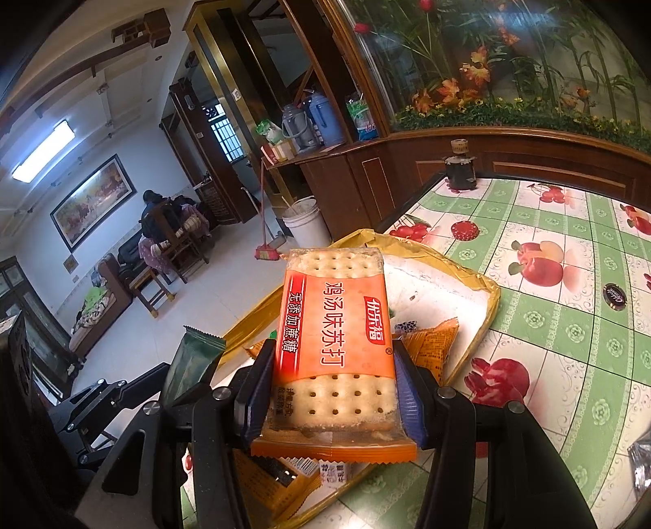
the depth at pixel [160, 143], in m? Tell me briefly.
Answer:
The depth of pixel [160, 143] is 3.366 m.
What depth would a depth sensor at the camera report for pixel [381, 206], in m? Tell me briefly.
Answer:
Along the camera's viewing axis, pixel [381, 206] is 1.418 m out.
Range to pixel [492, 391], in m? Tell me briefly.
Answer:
The camera depth at pixel [492, 391] is 0.154 m.
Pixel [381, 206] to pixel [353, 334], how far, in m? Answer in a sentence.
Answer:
The direct distance between pixel [381, 206] and pixel [353, 334] works out to 1.413 m.
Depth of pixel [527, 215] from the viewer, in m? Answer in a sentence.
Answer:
Relative to the camera, pixel [527, 215] sits at a depth of 0.283 m.
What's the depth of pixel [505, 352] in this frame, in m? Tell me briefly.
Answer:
Pixel [505, 352] is at a depth of 0.172 m.
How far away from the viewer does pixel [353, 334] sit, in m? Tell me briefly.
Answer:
Pixel [353, 334] is at a depth of 0.113 m.
